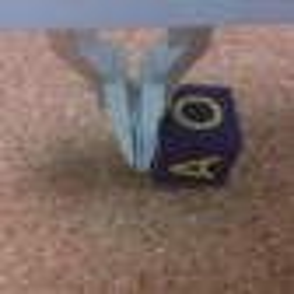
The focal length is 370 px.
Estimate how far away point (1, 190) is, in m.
0.189
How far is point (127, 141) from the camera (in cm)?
17.0
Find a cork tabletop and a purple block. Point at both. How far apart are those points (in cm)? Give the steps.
Cork tabletop: at (106, 236), depth ≈ 16.8 cm
Purple block: at (197, 141), depth ≈ 16.7 cm
Offset in the image plane ≈ 6.0 cm
Depth offset = 16.8 − 16.7 = 0.1 cm
Distance = √(offset in the image plane² + depth offset²) = √(6.0² + 0.1²) = 6.0 cm
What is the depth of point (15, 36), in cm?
25.8
